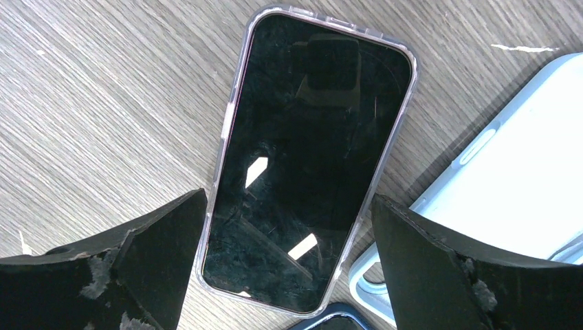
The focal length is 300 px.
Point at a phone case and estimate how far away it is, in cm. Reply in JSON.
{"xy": [331, 23], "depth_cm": 12.4}
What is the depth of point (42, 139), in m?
0.16
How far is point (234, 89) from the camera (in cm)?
13.6
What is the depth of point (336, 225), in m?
0.15
